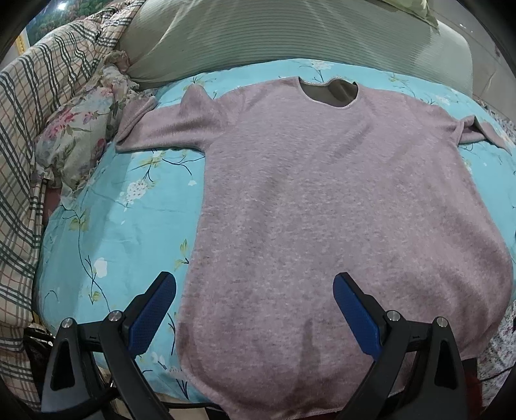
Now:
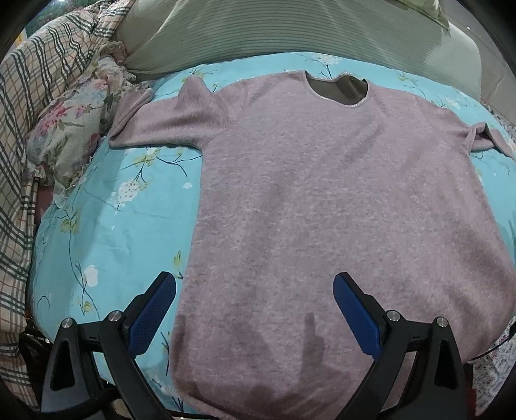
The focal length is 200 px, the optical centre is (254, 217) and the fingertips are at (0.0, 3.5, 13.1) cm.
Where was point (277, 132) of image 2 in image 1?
[272, 134]
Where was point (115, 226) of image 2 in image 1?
[125, 221]
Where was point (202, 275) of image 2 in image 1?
[206, 258]
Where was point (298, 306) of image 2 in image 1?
[294, 282]
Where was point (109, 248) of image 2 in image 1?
[118, 241]
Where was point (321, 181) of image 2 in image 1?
[312, 174]
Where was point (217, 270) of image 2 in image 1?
[220, 253]
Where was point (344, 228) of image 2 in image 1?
[333, 214]
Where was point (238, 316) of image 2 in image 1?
[239, 292]
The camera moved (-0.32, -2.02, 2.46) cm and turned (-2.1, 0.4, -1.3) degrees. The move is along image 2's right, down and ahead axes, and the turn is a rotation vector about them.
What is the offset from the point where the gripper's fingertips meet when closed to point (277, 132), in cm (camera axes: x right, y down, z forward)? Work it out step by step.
Match in image 1: (272, 134)
Lens distortion: small
With the camera's turn undone = (272, 134) rotated by (2.1, -0.4, 1.3) degrees = (273, 126)
Parallax in y = 126 − 132 = -6 px, too small to triangulate
Depth by eye ≈ 26.2 cm
Right of the camera ≈ 3.3 cm
Down from the camera ≈ -11.9 cm
Offset = (right, down, depth) − fingertips = (3.3, -11.9, 26.2) − (0.0, 3.5, 13.1) = (3.3, -15.4, 13.1) cm
Would closing now pinch that exact spot? no
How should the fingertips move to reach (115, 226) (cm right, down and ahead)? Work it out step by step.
Match in image 1: (125, 221)
Lens distortion: too large to triangulate
Depth by eye ≈ 23.4 cm
Right of the camera ≈ -19.7 cm
Down from the camera ≈ 1.4 cm
Offset = (right, down, depth) − fingertips = (-19.7, 1.4, 23.4) − (0.0, 3.5, 13.1) = (-19.7, -2.1, 10.3) cm
Would closing now pinch that exact spot? no
